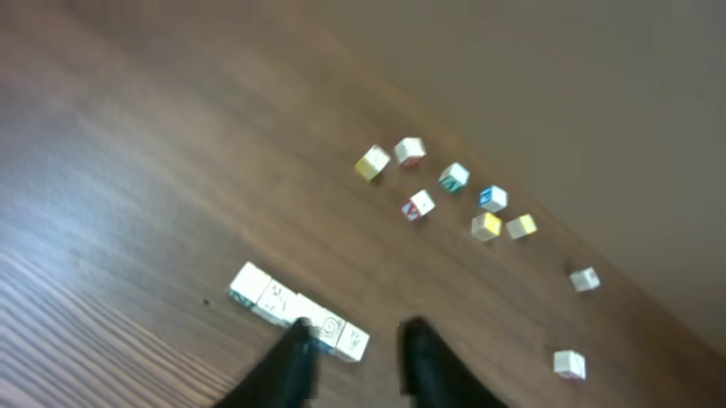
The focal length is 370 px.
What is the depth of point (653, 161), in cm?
55.0
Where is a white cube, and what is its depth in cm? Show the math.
Pixel: (568, 358)
Edges: (554, 364), (584, 364)
Size in pixels = 584 - 554 = 30 px
Physical size ~ 4.1 cm
Distance from the camera = focal length * physical size / size in pixels = 370 * 4.1 / 30 = 50.6 cm
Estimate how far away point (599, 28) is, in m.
0.454
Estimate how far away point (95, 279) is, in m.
0.320
